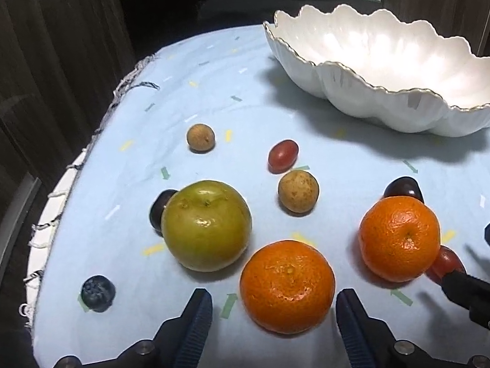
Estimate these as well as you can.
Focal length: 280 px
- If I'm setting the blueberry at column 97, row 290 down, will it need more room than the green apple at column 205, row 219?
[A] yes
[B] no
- [B]
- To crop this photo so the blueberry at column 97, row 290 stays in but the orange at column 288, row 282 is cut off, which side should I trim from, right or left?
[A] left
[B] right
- [B]
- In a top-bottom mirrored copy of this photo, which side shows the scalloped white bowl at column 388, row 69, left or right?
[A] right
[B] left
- [A]
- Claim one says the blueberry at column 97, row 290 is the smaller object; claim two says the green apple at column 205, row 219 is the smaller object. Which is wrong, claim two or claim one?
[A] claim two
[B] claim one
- [A]
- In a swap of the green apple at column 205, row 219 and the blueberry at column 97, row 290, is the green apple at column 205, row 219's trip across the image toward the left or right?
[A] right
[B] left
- [B]
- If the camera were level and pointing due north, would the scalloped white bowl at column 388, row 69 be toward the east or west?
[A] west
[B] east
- [B]
